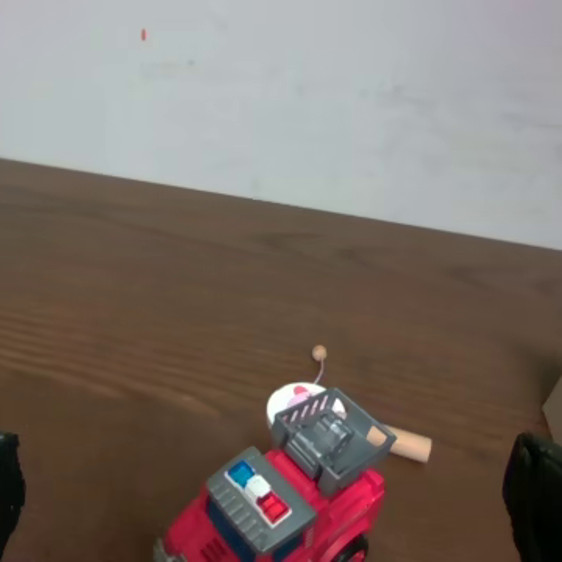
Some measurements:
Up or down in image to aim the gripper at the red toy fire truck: Down.
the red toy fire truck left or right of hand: Right.
